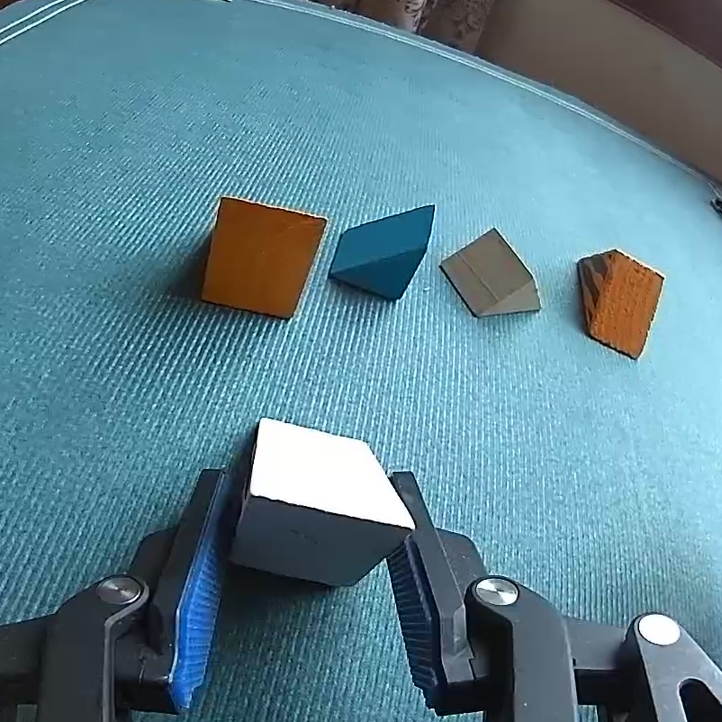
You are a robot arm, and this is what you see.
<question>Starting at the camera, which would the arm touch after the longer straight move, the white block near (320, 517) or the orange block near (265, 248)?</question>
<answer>the orange block</answer>
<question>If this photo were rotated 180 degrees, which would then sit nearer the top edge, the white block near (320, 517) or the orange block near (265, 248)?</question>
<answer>the white block</answer>
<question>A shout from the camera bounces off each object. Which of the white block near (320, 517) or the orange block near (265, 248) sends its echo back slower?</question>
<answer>the orange block</answer>
